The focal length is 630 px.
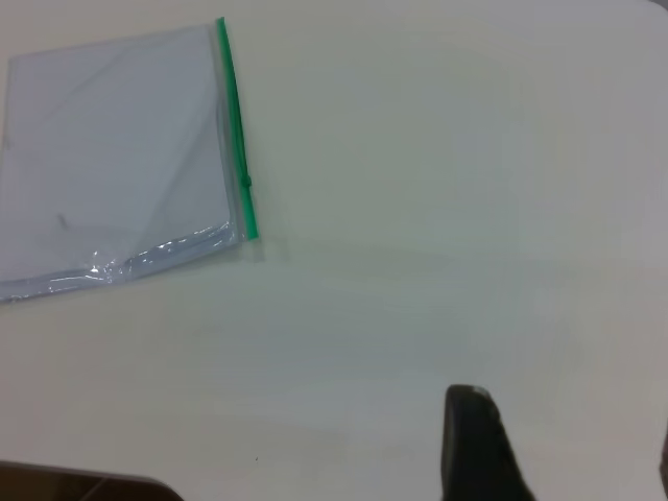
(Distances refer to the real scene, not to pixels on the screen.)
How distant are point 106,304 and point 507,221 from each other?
34.8 centimetres

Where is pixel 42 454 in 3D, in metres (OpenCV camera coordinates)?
(-0.210, 0.146, 0.471)

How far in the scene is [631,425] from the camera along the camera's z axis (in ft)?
1.502

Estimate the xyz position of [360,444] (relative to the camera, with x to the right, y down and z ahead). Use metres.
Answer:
(0.023, 0.137, 0.462)

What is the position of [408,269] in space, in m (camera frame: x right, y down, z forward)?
(0.067, 0.012, 0.532)

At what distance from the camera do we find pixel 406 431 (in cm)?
46.4

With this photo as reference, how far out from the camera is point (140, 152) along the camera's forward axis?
618mm

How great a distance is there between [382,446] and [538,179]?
276 mm

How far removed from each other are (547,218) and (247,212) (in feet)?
0.856

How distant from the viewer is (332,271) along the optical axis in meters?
0.536

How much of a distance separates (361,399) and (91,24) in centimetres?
52.5

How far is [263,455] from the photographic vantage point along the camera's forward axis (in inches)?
18.19

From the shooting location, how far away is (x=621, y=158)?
57.3 centimetres

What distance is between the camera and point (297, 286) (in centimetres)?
53.2

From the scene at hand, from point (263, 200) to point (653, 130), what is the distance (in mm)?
363

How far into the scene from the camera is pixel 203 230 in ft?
1.857

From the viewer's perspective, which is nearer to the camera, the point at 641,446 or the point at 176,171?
the point at 641,446

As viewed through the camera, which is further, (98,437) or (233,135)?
(233,135)

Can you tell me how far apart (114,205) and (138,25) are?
0.245 m

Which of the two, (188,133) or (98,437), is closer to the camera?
(98,437)

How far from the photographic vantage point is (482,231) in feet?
1.790
